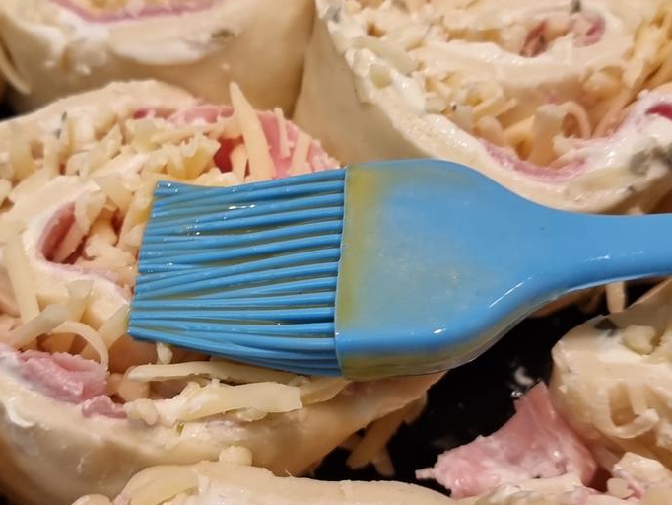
the blue brush bristle at (244,270) width estimate: 3.2 centimeters
distance from camera to the pizza pinwheel roll at (70,300): 25.2 centimeters
